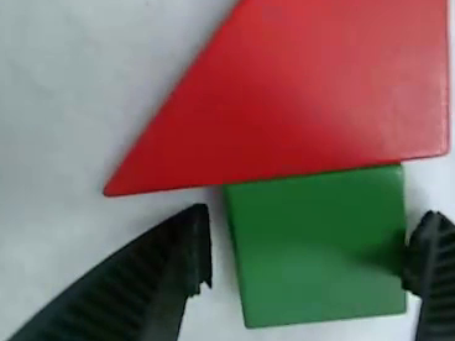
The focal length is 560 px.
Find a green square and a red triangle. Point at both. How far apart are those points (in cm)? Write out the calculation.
Green square: pixel (317, 237), depth ≈ 11.3 cm
Red triangle: pixel (323, 75), depth ≈ 10.2 cm
Offset in the image plane ≈ 3.1 cm
Depth offset = 11.3 − 10.2 = 1.1 cm
Distance = √(offset in the image plane² + depth offset²) = √(3.1² + 1.1²) = 3.3 cm
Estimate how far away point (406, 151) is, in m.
0.106
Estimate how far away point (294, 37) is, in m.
0.100
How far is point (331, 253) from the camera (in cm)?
11.4
